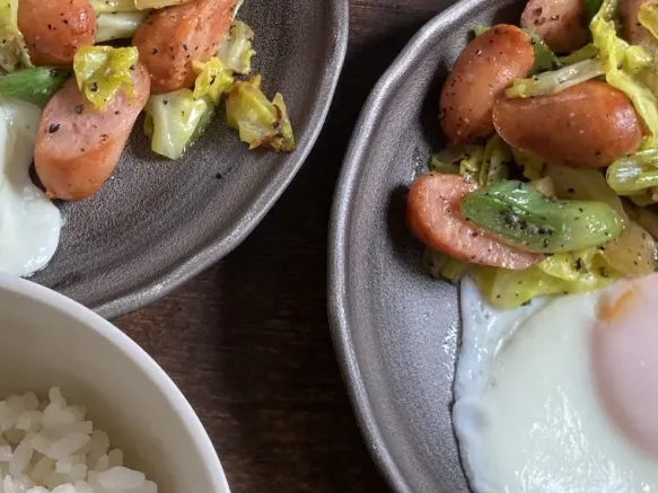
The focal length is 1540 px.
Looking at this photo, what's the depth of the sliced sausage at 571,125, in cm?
34 cm
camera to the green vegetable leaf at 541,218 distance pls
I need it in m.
0.34 m
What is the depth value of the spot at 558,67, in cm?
36 cm
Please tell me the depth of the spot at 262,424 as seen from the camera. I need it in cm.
33 cm
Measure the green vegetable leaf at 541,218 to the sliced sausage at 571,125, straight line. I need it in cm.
2 cm
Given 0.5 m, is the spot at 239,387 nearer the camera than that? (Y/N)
Y
